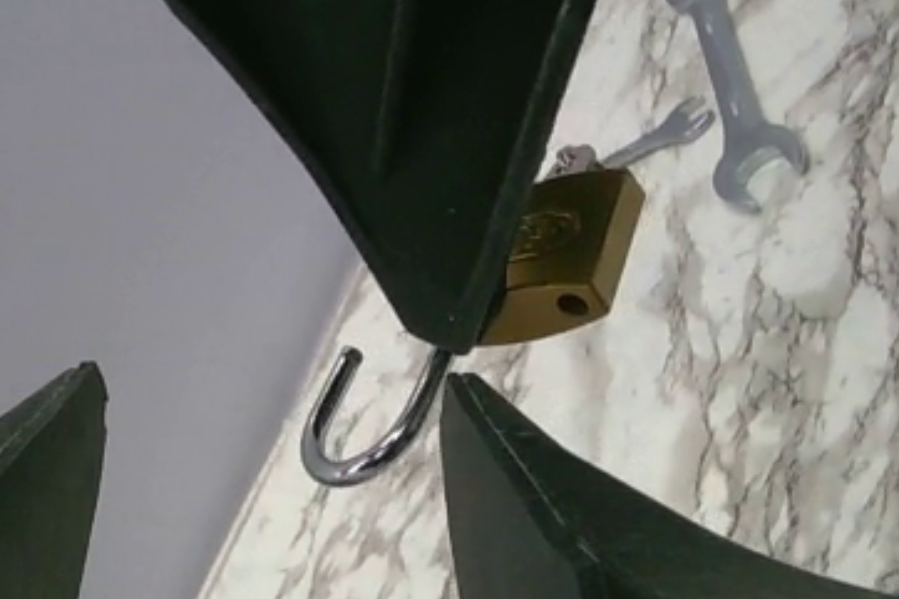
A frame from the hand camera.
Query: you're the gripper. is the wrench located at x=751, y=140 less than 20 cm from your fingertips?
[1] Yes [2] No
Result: 2
